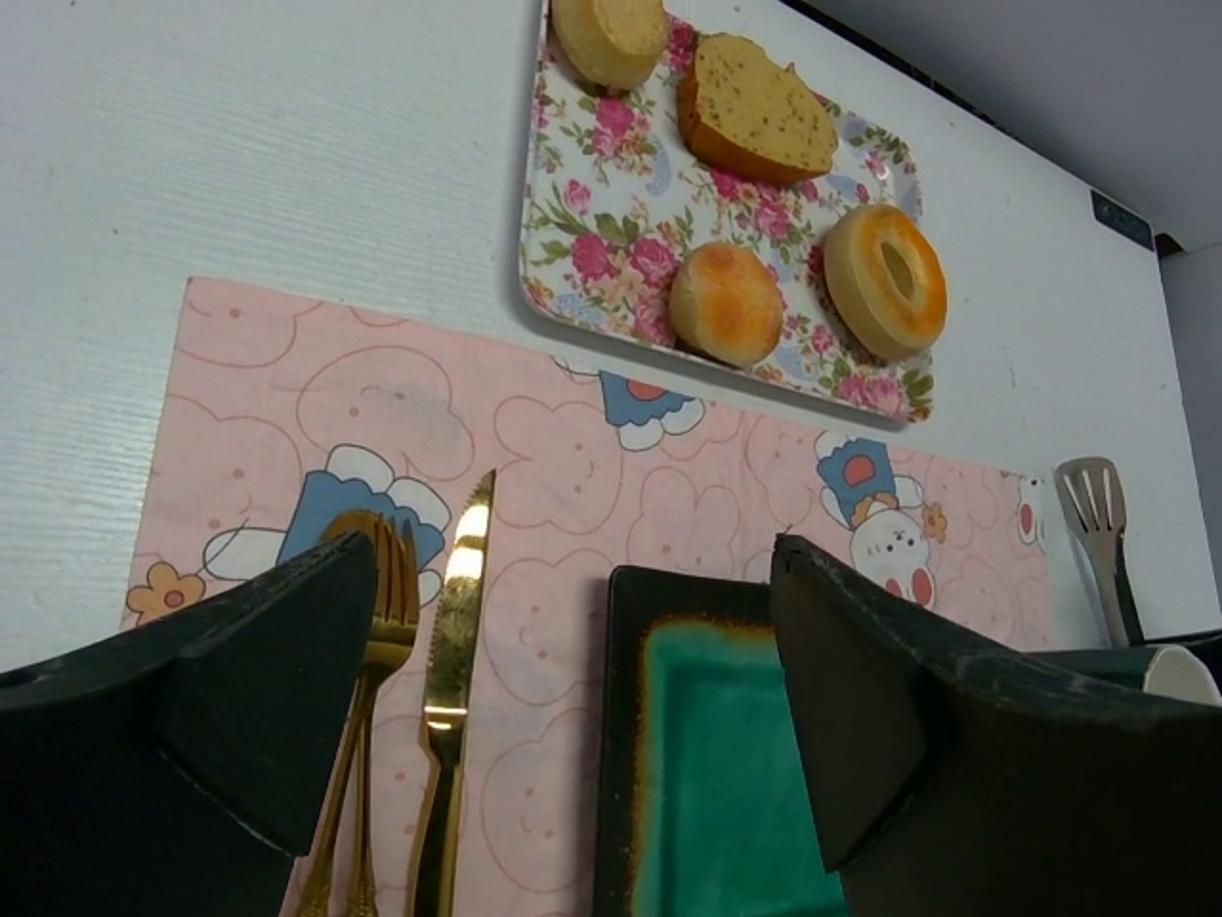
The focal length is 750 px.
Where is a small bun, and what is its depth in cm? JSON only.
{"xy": [728, 306], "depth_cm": 38.4}
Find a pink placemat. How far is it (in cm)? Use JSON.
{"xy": [312, 409], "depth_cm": 30.8}
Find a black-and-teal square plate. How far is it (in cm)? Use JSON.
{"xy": [707, 830], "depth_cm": 34.9}
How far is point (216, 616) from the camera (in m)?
0.097
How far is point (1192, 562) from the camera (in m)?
0.653
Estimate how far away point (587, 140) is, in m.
0.404
